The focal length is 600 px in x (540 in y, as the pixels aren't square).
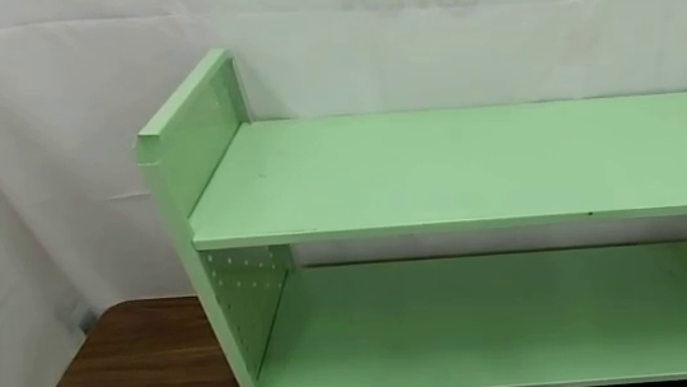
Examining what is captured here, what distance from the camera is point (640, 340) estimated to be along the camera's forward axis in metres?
0.538

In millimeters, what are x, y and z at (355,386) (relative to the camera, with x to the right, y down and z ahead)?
(11, 196, 551)

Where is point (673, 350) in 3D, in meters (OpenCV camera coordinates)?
(0.308, 0.165, 0.519)

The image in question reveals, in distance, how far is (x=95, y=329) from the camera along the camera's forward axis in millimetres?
775

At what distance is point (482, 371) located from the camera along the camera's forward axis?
543 millimetres

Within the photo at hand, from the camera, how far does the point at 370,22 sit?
51.1cm

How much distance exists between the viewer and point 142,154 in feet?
1.318

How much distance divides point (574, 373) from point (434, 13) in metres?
0.376

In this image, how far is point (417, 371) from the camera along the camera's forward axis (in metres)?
0.554

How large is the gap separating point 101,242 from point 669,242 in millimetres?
644

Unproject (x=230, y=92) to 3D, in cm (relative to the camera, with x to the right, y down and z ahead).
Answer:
(-10.0, -10.1, 56.8)

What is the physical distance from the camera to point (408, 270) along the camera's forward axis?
0.681m

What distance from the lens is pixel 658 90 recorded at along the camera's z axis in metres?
0.527

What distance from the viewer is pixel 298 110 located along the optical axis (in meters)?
0.577
